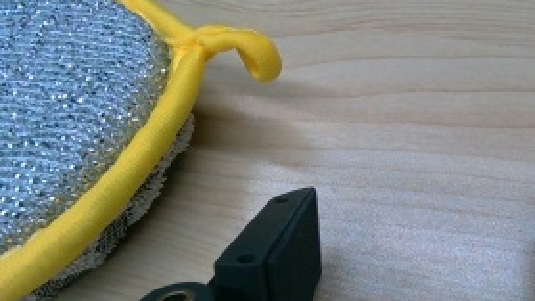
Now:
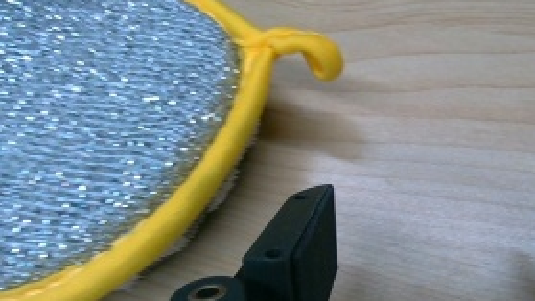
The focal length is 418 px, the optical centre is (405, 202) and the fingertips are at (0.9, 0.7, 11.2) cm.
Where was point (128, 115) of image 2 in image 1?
[30, 115]
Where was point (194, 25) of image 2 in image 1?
[117, 22]
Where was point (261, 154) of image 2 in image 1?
[194, 161]
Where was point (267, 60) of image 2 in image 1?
[197, 58]
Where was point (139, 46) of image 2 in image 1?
[51, 43]
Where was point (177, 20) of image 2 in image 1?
[98, 16]
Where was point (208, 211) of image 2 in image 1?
[128, 223]
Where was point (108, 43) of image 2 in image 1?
[17, 39]
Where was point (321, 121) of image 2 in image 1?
[262, 127]
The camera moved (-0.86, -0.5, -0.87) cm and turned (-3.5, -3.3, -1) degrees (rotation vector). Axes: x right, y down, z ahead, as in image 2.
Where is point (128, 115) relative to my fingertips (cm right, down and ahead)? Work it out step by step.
Same point in image 1: (30, 115)
Lens distortion: small
Corrected for the turn = (30, 115) rotated by (3.5, 3.3, 1) degrees = (68, 87)
Shift in x = 68 - 128 = -60 px
Pixels from centre = 68 - 405 = -337 px
Depth = (focal length · move right - pixels from centre · move ahead) / shift = (418 · (-0.86) - (-337) · (-0.87)) / (-60) = (-359.48 - 293.19) / (-60) = -652.67 / (-60) = 10.9 cm
Right of the camera = (x - centre x) · depth / focal length = (128 - 405) · 10.9 / 418 = -7.2 cm
Down from the camera = (y - centre y) · depth / focal length = (115 - 202) · 10.9 / 418 = -2.3 cm
Offset = (right, down, depth) - fingertips = (-7.2, -2.3, 10.9) - (0.9, 0.7, 11.2) = (-8.1, -3.0, -0.3) cm
Between the fingers? no
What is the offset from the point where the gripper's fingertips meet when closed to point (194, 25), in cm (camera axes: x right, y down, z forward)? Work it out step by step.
Same point in image 1: (117, 22)
Lens distortion: small
Corrected for the turn = (117, 22) rotated by (3.5, 3.3, 1) degrees = (147, -7)
Shift in x = 147 - 194 = -47 px
Pixels from centre = 147 - 405 = -258 px
Depth = (focal length · move right - pixels from centre · move ahead) / shift = (418 · (-0.86) - (-258) · (-0.87)) / (-47) = (-359.48 - 224.46) / (-47) = -583.94 / (-47) = 12.4 cm
Right of the camera = (x - centre x) · depth / focal length = (194 - 405) · 12.4 / 418 = -6.3 cm
Down from the camera = (y - centre y) · depth / focal length = (25 - 202) · 12.4 / 418 = -5.3 cm
Offset = (right, down, depth) - fingertips = (-6.3, -5.3, 12.4) - (0.9, 0.7, 11.2) = (-7.2, -6.0, 1.2) cm
Between the fingers? no
